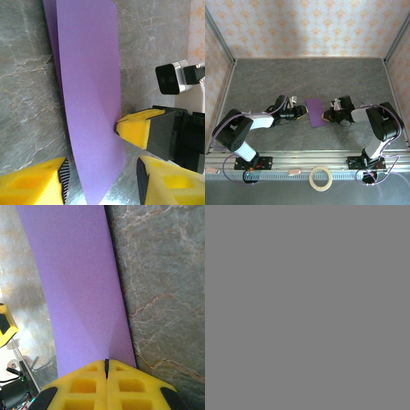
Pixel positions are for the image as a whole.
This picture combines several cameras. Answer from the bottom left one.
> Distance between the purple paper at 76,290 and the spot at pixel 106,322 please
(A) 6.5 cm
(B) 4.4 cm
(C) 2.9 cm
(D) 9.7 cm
(C) 2.9 cm
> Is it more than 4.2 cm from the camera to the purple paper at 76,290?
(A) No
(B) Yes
(B) Yes
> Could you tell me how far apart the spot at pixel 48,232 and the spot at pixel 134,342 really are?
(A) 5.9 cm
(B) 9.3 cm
(B) 9.3 cm
